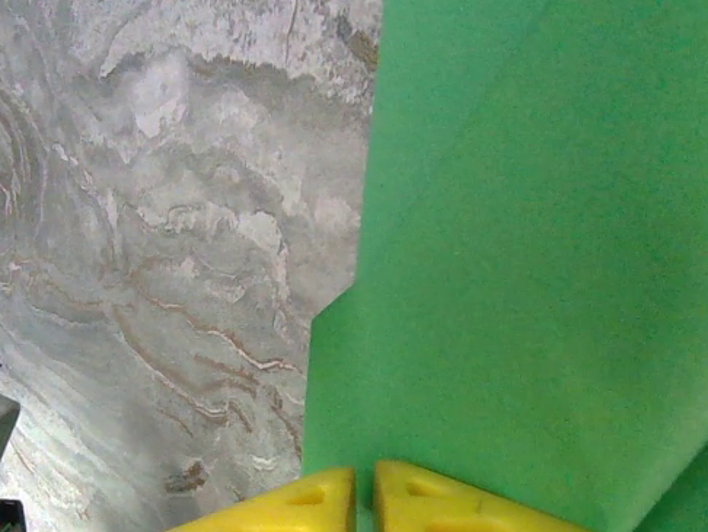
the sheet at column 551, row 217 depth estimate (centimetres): 7
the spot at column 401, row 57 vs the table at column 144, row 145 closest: spot at column 401, row 57
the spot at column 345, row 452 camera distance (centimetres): 10
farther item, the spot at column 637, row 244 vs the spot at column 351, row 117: spot at column 351, row 117
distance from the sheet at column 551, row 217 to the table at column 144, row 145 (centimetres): 10
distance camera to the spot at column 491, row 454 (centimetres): 8
